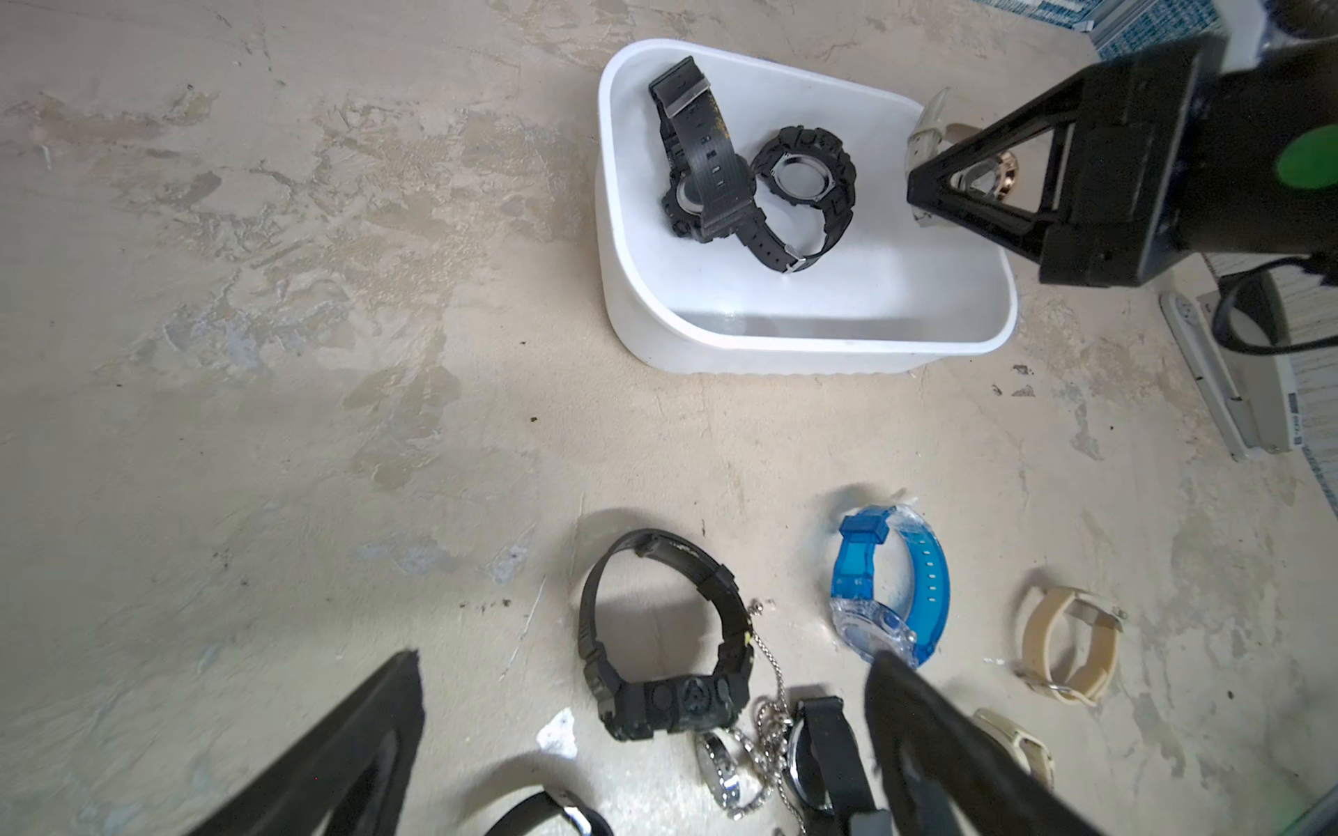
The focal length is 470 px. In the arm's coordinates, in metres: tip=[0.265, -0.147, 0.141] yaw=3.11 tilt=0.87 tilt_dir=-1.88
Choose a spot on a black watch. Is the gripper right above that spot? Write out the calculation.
Black watch: at (699, 701)
Spot straight below the gripper: (559, 628)
Error right in the image ≈ 0.045 m
Error up in the image ≈ -0.021 m
Image right, in the arm's axes = (cos(yaw), sin(yaw)) = (cos(3.11), sin(3.11)) = (-1.000, 0.032)
Image up, in the arm's axes = (-sin(yaw), cos(yaw)) = (-0.032, -1.000)
Move = error right · image right + error up · image up = 0.045 · (-1.000, 0.032) + (-0.021) · (-0.032, -1.000) = (-0.044, 0.022) m
New position = tip + move = (0.265, -0.147) + (-0.044, 0.022) = (0.221, -0.125) m
Length of the move = √((-0.044)² + 0.022²) = 0.049 m
Lined up (within 0.02 m)? 0.049 ≥ 0.02, so no
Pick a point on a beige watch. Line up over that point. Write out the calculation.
Beige watch: at (1005, 726)
Spot straight below the gripper: (559, 628)
Error right in the image ≈ 0.221 m
Error up in the image ≈ -0.046 m
Image right, in the arm's axes = (cos(yaw), sin(yaw)) = (cos(3.11), sin(3.11)) = (-1.000, 0.032)
Image up, in the arm's axes = (-sin(yaw), cos(yaw)) = (-0.032, -1.000)
Move = error right · image right + error up · image up = 0.221 · (-1.000, 0.032) + (-0.046) · (-0.032, -1.000) = (-0.220, 0.053) m
New position = tip + move = (0.265, -0.147) + (-0.220, 0.053) = (0.045, -0.094) m
Length of the move = √((-0.220)² + 0.053²) = 0.226 m
Lined up before moving (within 0.02 m)? 0.226 ≥ 0.02, so no
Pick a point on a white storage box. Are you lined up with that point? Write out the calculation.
White storage box: at (908, 297)
Spot straight below the gripper: (559, 628)
Error right in the image ≈ 0.233 m
Error up in the image ≈ 0.195 m
Image right, in the arm's axes = (cos(yaw), sin(yaw)) = (cos(3.11), sin(3.11)) = (-1.000, 0.032)
Image up, in the arm's axes = (-sin(yaw), cos(yaw)) = (-0.032, -1.000)
Move = error right · image right + error up · image up = 0.233 · (-1.000, 0.032) + 0.195 · (-0.032, -1.000) = (-0.239, -0.188) m
New position = tip + move = (0.265, -0.147) + (-0.239, -0.188) = (0.026, -0.335) m
Length of the move = √((-0.239)² + (-0.188)²) = 0.304 m
Lined up (within 0.02 m)? 0.304 ≥ 0.02, so no
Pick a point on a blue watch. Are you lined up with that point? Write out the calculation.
Blue watch: at (875, 628)
Spot straight below the gripper: (559, 628)
Error right in the image ≈ 0.144 m
Error up in the image ≈ -0.002 m
Image right, in the arm's axes = (cos(yaw), sin(yaw)) = (cos(3.11), sin(3.11)) = (-1.000, 0.032)
Image up, in the arm's axes = (-sin(yaw), cos(yaw)) = (-0.032, -1.000)
Move = error right · image right + error up · image up = 0.144 · (-1.000, 0.032) + (-0.002) · (-0.032, -1.000) = (-0.144, 0.007) m
New position = tip + move = (0.265, -0.147) + (-0.144, 0.007) = (0.121, -0.140) m
Length of the move = √((-0.144)² + 0.007²) = 0.144 m
Lined up (within 0.02 m)? 0.144 ≥ 0.02, so no
